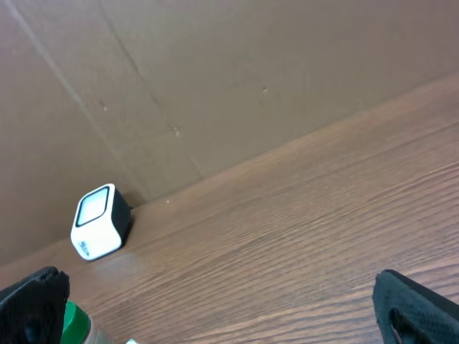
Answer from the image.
what depth is the green-lidded jar at (81, 326) at
I need it in m. Use a full sentence.
The camera sees the green-lidded jar at (81, 326) at a depth of 0.30 m.
Up-down offset from the TCP line to the green-lidded jar at (81, 326), per the wrist camera, in m? Use a full sentence.
In the tool frame, the up-or-down offset from the tool line to the green-lidded jar at (81, 326) is 0.19 m down.
Align with the green-lidded jar at (81, 326): left or right? Use a full sentence.
Relative to my fingers, the green-lidded jar at (81, 326) is on my left.
